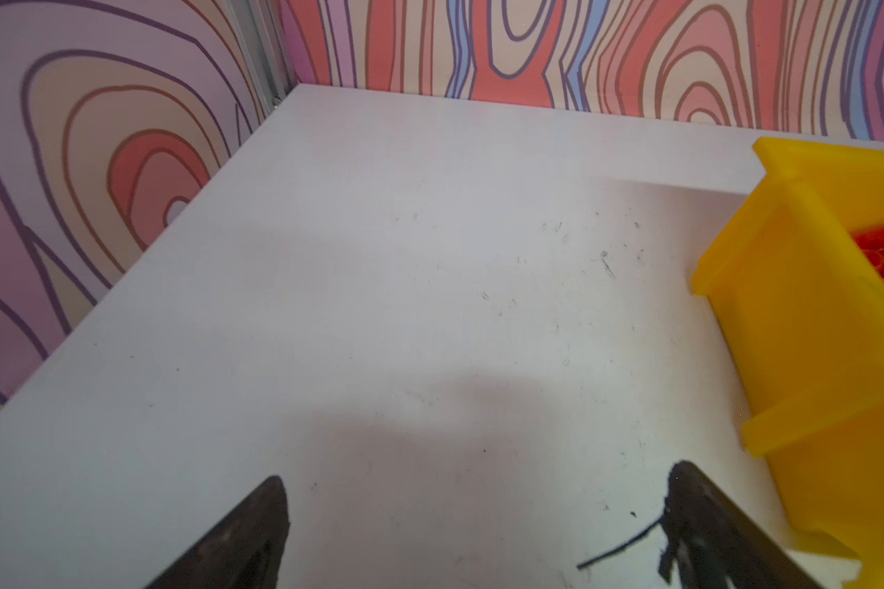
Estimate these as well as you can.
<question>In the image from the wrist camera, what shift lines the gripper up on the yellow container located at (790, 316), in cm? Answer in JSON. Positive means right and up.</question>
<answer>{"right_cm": 15.4, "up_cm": 1.1}</answer>
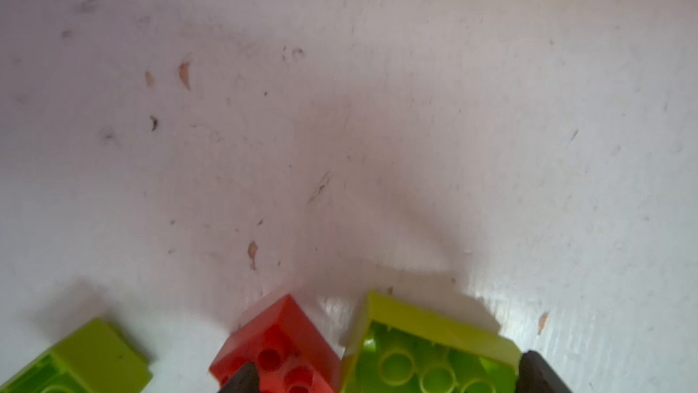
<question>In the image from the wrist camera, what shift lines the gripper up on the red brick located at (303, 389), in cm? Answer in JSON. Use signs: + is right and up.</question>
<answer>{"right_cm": -2.1, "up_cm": -1.6}</answer>
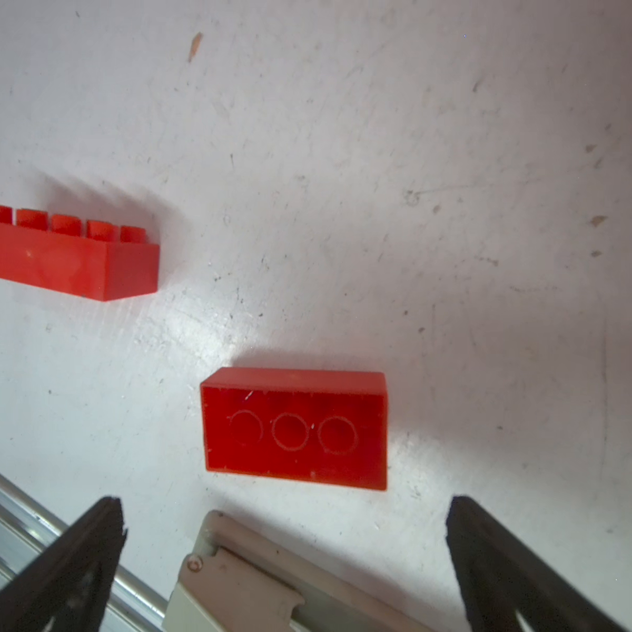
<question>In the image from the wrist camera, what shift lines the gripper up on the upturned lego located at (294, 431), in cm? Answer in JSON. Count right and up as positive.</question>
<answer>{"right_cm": 0.5, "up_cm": 0.0}</answer>
